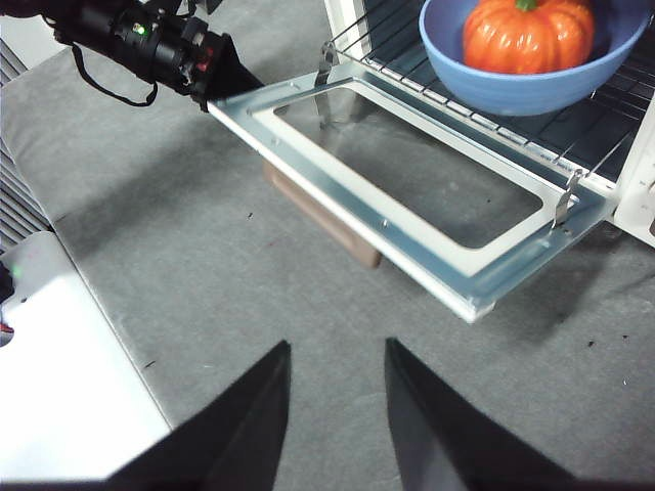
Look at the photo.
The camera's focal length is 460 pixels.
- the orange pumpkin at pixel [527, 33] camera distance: 287 millimeters
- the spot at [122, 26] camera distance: 358 millimeters
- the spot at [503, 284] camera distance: 251 millimeters
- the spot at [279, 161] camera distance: 316 millimeters
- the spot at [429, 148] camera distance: 441 millimeters
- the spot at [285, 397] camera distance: 110 millimeters
